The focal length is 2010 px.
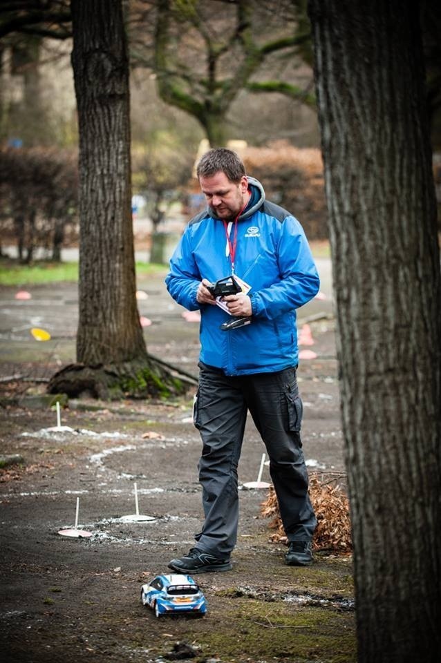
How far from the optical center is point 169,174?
57.4 metres

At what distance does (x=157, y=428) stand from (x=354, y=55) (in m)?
12.2

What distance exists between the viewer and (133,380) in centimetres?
2096

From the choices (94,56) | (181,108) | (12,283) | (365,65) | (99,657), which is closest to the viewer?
(365,65)

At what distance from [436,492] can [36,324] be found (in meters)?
25.3

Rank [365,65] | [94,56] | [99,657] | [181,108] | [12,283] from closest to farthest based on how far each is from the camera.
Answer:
[365,65] < [99,657] < [94,56] < [12,283] < [181,108]

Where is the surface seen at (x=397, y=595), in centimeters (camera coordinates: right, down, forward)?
(60, 89, 679)

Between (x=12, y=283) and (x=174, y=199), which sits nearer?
(x=12, y=283)

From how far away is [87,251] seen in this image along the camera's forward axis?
20767 mm

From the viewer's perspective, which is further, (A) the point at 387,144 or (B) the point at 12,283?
(B) the point at 12,283

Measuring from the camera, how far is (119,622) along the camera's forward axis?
8545 millimetres

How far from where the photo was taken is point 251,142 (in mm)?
79390

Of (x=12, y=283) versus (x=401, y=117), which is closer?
(x=401, y=117)

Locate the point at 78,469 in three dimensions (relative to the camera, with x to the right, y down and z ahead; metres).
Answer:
(-1.08, 1.05, 15.25)

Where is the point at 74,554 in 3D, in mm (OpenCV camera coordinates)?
(-785, 1202, 10851)

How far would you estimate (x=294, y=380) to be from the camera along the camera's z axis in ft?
35.3

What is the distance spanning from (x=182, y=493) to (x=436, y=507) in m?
7.44

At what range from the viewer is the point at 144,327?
32.2 m

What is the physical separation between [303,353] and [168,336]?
3.74 metres

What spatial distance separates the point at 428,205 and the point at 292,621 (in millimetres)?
2730

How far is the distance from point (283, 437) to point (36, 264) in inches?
1571

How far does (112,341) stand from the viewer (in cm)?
2077

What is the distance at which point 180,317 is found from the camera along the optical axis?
35023mm
